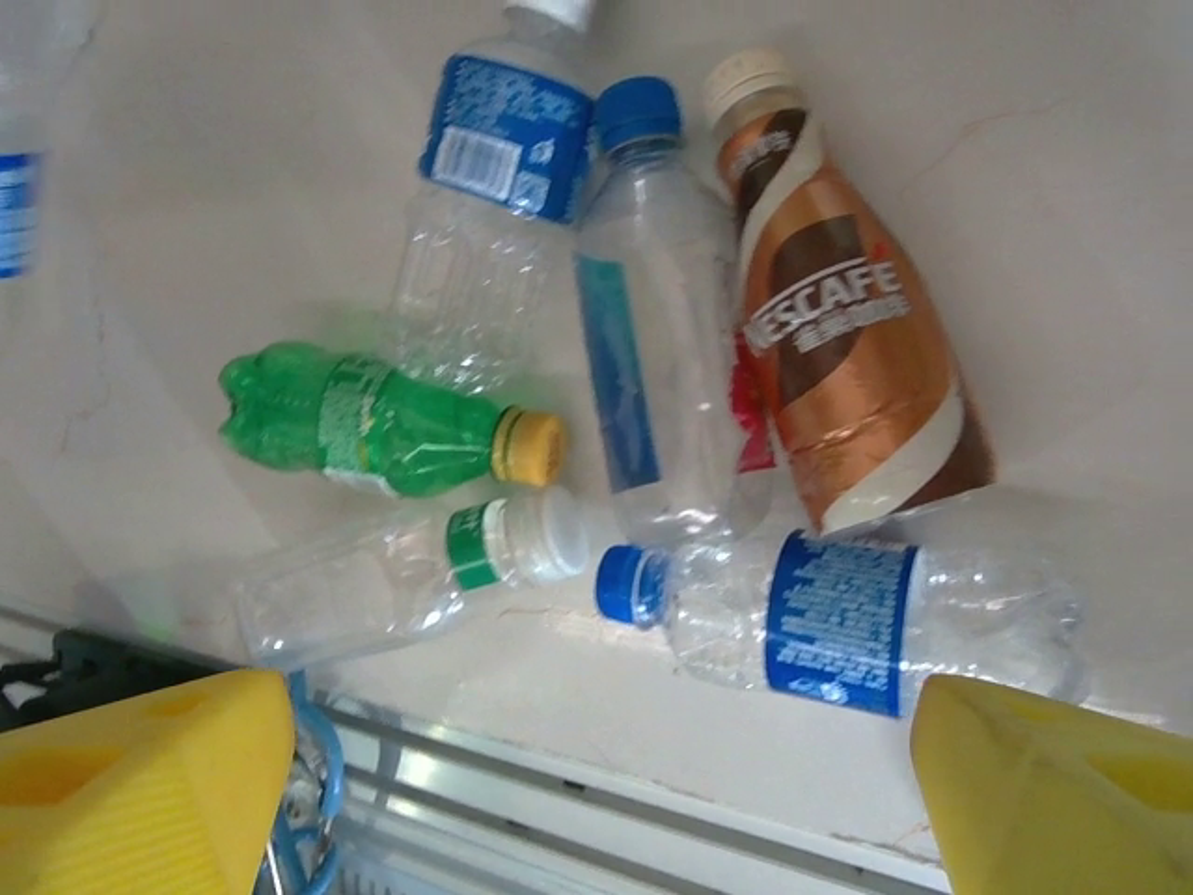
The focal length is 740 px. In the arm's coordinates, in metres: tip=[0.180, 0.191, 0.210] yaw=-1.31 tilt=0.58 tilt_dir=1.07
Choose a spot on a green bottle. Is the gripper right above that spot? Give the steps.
Green bottle: pixel (375, 426)
Spot straight below the gripper: (808, 524)
Offset right in the picture ≈ -0.170 m
Offset up in the picture ≈ 0.028 m
Picture right, in the arm's axes = (cos(yaw), sin(yaw)) = (cos(-1.31), sin(-1.31)) = (0.258, -0.966)
Picture up, in the arm's axes = (-sin(yaw), cos(yaw)) = (0.966, 0.258)
Move = offset right * picture right + offset up * picture up = -0.170 * (0.258, -0.966) + 0.028 * (0.966, 0.258) = (-0.017, 0.171) m
New position = tip + move = (0.180, 0.191) + (-0.017, 0.171) = (0.163, 0.362) m
Distance to move = sqrt((-0.017)^2 + 0.171^2) = 0.172 m
Lined up (within 0.02 m)? 0.172 >= 0.02, so no
